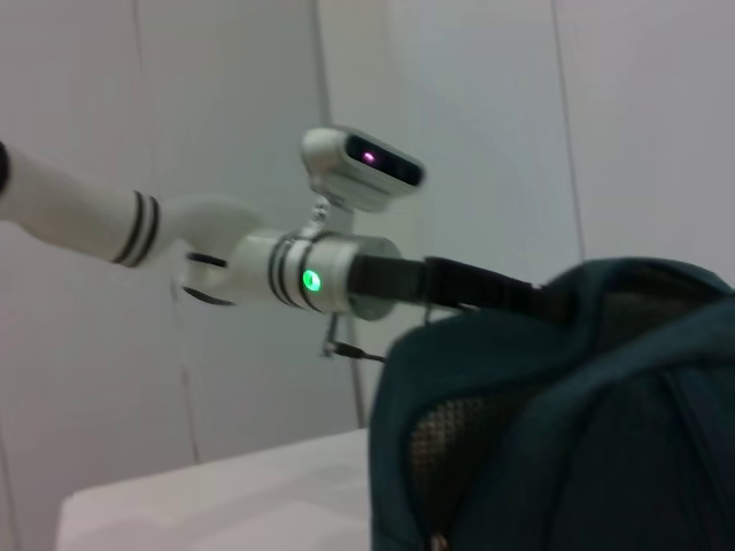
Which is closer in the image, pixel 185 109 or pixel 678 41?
pixel 678 41

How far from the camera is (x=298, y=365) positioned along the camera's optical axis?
59.59 inches

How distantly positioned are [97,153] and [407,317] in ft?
2.142

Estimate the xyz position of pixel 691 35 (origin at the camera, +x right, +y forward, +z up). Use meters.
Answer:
(0.276, 0.613, 0.213)

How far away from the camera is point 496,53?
34.05 inches

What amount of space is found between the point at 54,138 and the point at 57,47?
6.35 inches

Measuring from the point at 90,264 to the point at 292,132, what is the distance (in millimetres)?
473

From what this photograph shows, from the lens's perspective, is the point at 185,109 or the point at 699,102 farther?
the point at 185,109

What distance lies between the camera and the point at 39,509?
1397 millimetres

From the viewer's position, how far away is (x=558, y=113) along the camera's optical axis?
2.560 ft

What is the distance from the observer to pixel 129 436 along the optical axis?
1426mm

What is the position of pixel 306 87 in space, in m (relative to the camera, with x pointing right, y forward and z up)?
(-0.140, 1.414, 0.387)

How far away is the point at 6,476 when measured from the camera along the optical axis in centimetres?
137.0

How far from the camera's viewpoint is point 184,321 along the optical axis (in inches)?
56.24

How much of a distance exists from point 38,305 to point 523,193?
967 mm

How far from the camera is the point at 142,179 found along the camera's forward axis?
4.378ft

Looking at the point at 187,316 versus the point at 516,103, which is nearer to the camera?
the point at 516,103
